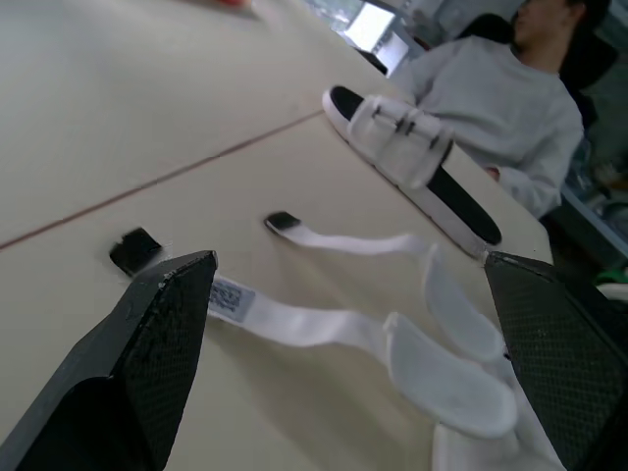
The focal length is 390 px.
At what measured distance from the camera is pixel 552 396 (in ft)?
0.24

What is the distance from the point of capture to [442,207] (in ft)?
1.37

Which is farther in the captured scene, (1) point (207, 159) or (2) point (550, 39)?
(2) point (550, 39)

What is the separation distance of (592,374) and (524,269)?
0.083 feet

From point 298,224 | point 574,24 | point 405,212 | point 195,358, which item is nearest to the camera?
point 195,358

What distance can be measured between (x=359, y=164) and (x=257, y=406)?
0.942 ft

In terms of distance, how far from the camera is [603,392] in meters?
0.06

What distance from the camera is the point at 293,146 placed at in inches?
13.09

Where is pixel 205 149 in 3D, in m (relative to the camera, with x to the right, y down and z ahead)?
(-0.072, -0.055, 0.251)

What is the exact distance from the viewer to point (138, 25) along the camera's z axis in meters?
0.30

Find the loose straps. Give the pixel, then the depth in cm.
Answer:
[324, 323], 18.8 cm

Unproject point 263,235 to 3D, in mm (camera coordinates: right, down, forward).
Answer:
(-32, 0, 235)

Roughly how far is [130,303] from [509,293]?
0.08m

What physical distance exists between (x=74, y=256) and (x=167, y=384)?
0.410 ft

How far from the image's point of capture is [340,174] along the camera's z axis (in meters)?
0.36

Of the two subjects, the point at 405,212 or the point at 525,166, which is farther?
the point at 525,166

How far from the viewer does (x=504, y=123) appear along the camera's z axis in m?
0.90

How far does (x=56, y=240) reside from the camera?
166 mm
